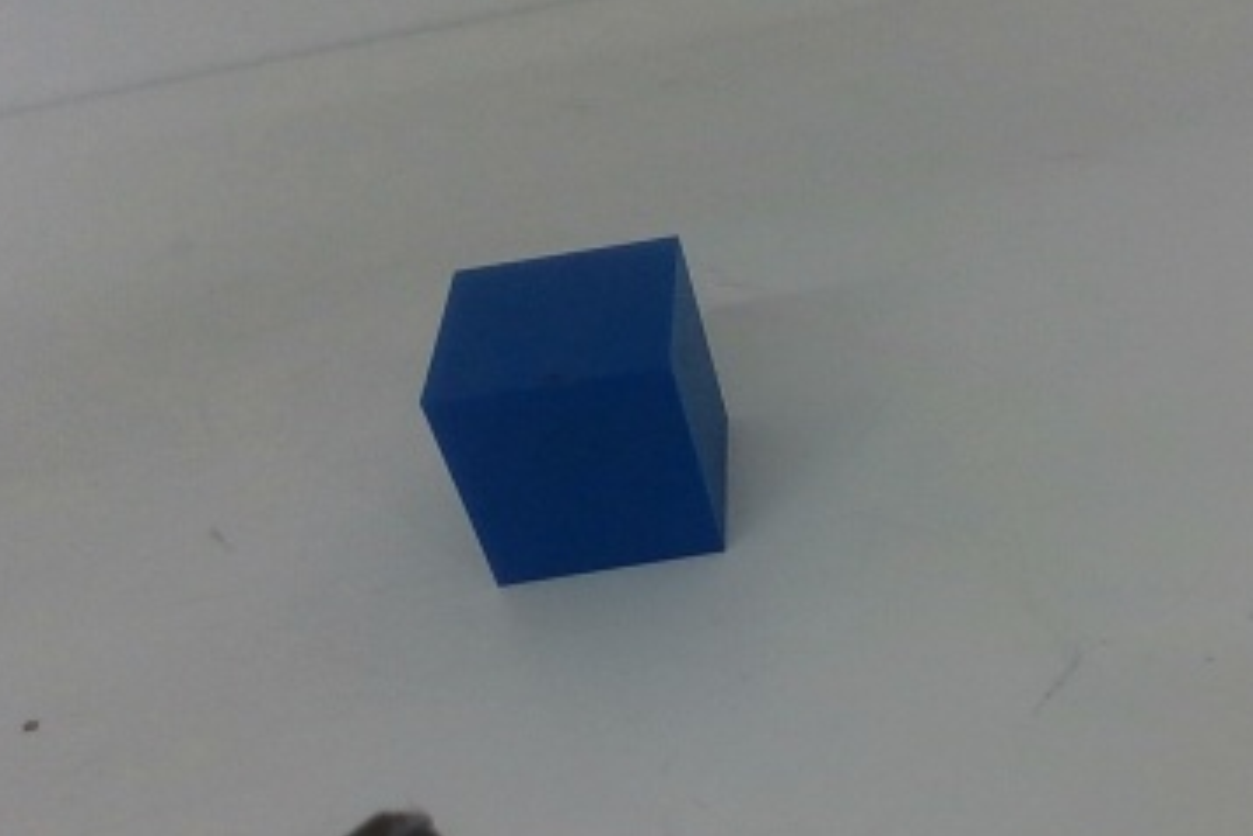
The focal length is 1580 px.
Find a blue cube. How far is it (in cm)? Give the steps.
Pixel: (568, 400)
Opposite edges: (549, 260), (598, 567)
Apparent size = sqrt((598 - 549)^2 + (567 - 260)^2) = 311 px
True size: about 6.7 cm
Depth = focal length * true size / apparent size = 1580 * 6.7 / 311 = 34.0 cm
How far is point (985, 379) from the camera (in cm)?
37.9
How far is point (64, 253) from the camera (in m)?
0.515
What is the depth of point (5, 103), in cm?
61.7
